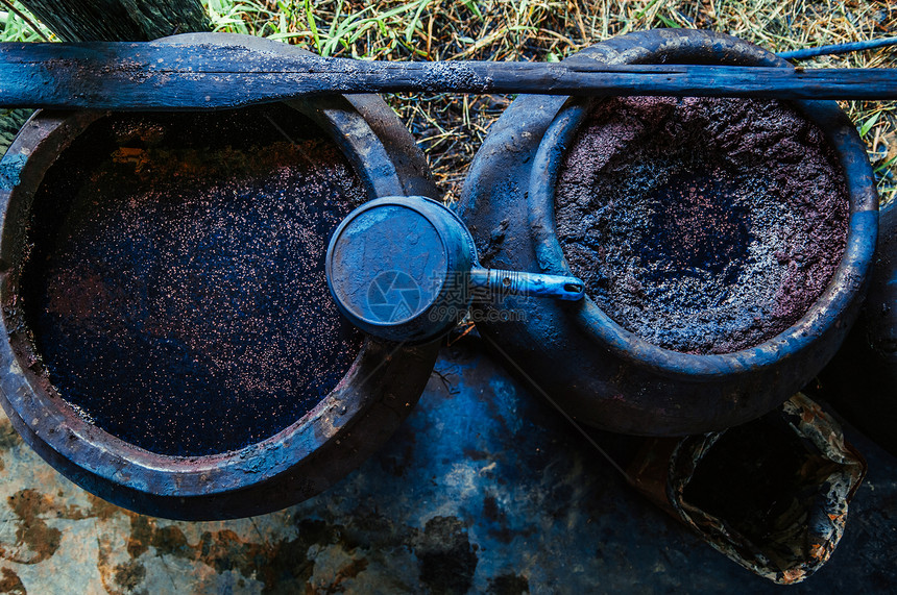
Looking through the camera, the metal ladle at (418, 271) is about 70.5 centimeters away.
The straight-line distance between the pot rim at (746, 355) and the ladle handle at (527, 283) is 26.7 centimeters.
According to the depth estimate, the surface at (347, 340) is 89.1 centimeters from the camera.
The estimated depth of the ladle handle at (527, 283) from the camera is 71.2 centimeters.
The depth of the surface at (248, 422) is 88.6 centimeters.
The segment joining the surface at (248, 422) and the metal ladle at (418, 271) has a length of 35.0 centimeters.
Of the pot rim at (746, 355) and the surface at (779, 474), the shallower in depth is the pot rim at (746, 355).
